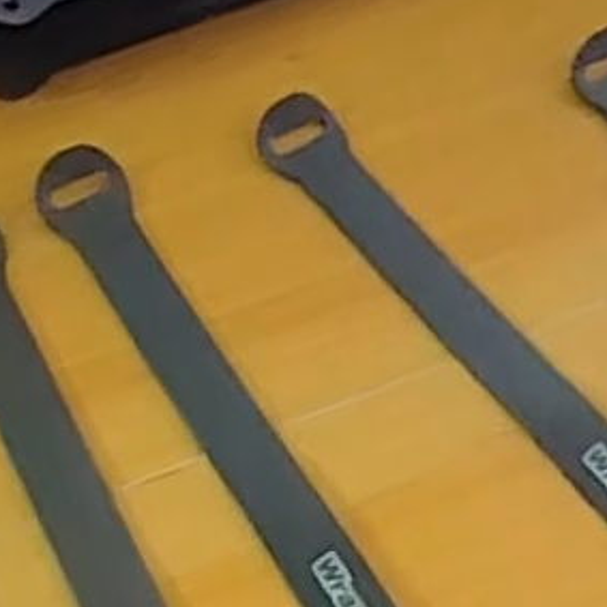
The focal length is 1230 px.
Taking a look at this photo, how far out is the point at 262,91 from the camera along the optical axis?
37.4cm

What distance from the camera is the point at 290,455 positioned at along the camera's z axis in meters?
0.318

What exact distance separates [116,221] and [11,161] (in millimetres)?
36

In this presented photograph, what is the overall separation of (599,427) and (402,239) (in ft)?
0.243

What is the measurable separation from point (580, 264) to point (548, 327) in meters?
0.024

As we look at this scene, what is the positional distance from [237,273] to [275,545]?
0.078 metres

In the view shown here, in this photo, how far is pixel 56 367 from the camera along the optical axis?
32.2 centimetres

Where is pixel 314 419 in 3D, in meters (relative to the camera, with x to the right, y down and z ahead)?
(0.003, 0.030, 0.324)

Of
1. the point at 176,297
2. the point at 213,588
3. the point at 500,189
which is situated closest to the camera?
the point at 213,588

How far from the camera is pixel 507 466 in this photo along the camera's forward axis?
1.062 feet

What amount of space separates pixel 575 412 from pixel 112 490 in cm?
12.4

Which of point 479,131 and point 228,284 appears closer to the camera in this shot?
point 228,284

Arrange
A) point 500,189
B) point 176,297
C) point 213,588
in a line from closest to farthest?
point 213,588 → point 176,297 → point 500,189

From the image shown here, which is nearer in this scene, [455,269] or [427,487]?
[427,487]

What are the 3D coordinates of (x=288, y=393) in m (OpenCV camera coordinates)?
(-0.004, 0.024, 0.327)

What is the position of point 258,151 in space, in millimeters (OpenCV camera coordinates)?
(-13, -45, 360)

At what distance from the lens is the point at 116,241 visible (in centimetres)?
34.0

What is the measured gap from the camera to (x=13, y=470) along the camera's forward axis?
306mm

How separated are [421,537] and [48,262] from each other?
0.123 m

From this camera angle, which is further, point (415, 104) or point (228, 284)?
point (415, 104)

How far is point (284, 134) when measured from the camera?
36.2 centimetres

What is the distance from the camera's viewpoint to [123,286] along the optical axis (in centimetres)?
33.5

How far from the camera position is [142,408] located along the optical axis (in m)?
0.319
